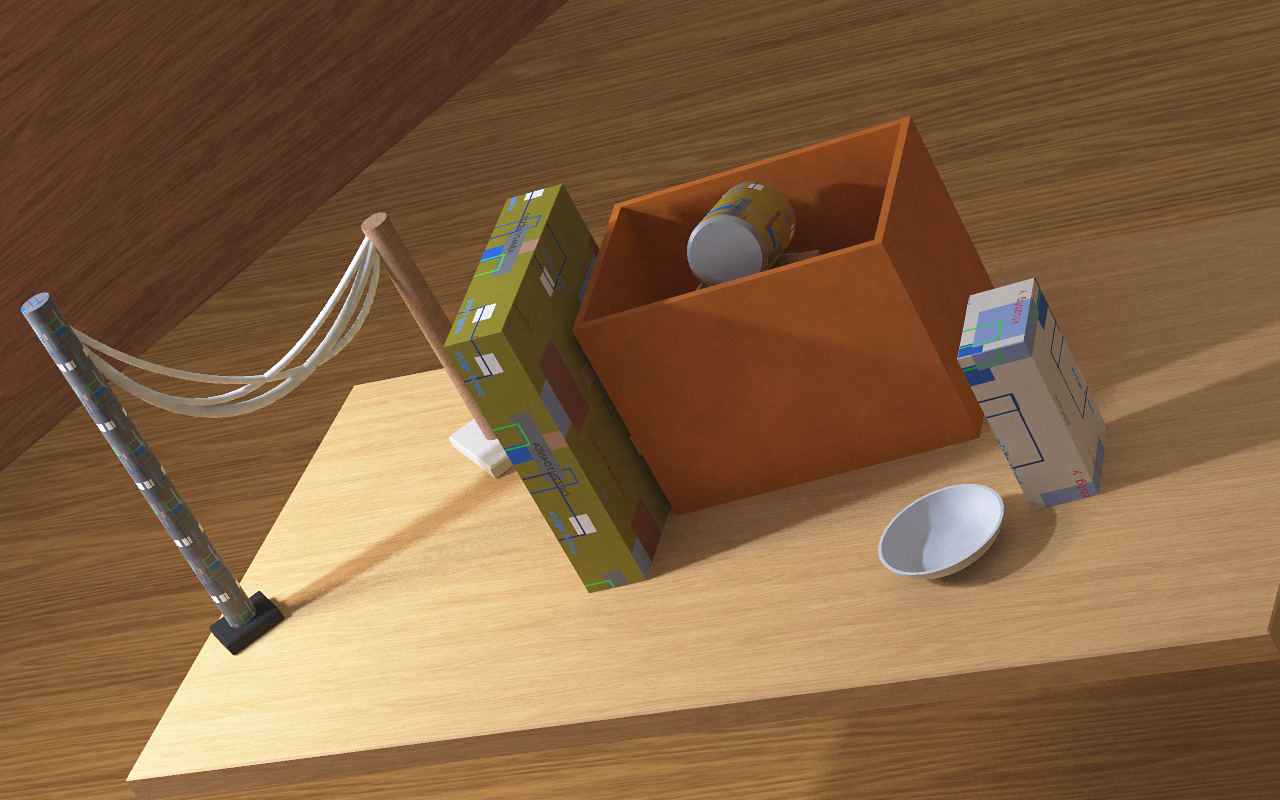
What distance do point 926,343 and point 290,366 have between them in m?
2.381

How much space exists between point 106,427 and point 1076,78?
206.1 centimetres

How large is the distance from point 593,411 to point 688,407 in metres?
0.085

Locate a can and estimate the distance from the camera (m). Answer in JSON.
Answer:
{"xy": [741, 234], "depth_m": 3.077}

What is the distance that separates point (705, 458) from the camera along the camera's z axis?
10.381 ft

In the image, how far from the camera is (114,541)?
5101 millimetres

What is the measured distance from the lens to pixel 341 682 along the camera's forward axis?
324.1 cm

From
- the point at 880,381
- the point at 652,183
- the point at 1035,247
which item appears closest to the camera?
the point at 880,381

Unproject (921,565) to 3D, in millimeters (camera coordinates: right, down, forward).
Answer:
(238, 140, 2972)

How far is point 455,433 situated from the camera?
348.3cm

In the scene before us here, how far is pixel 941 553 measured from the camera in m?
2.973

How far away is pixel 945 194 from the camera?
124.97 inches

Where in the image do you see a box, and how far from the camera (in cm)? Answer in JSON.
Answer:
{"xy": [556, 391], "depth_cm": 307.2}

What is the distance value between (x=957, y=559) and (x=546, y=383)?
1.290ft

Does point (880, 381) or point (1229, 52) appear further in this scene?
point (1229, 52)

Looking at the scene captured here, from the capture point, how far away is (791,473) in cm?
315.6

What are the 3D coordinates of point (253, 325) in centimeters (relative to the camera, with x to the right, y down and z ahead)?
(-60.1, -11.6, 545.8)

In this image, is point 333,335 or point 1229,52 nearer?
point 333,335

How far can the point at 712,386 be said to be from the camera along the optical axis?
3.112m
